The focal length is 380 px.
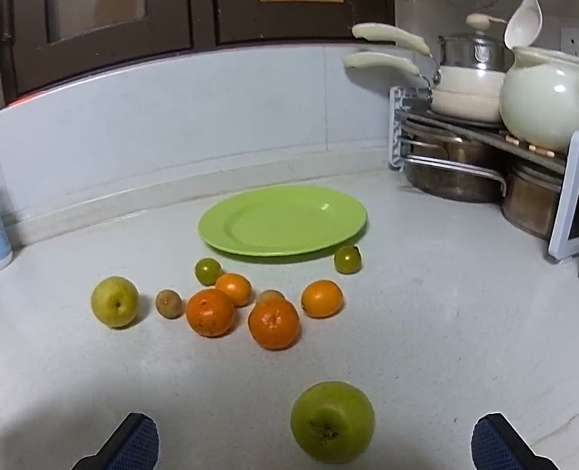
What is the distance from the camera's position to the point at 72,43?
543 millimetres

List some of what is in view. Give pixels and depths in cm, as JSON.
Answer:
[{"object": "yellow-green apple", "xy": [114, 301], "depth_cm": 32.8}, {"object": "pot rack", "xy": [576, 194], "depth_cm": 34.8}, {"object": "green apple", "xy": [332, 421], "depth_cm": 19.0}, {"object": "green plate", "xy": [283, 220], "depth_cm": 52.5}]

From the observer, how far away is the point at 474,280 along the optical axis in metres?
0.375

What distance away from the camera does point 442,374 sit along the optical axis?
26.2 centimetres

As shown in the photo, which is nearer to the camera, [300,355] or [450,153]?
[300,355]

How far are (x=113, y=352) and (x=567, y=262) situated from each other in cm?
53.6

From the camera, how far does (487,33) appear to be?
1.684 feet

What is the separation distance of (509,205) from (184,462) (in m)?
0.532

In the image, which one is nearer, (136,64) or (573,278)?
(573,278)

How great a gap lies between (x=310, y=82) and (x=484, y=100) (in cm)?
29.6

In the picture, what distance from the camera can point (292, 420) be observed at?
203mm

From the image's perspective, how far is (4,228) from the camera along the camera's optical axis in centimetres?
55.2

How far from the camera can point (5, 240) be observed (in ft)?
1.670

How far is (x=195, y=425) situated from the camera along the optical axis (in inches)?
9.31

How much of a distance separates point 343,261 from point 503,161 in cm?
35.6

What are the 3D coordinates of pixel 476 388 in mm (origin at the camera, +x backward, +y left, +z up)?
(-244, -141, -112)

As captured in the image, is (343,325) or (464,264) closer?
(343,325)

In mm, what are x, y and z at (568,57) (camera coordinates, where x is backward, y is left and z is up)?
(-326, -316, 230)
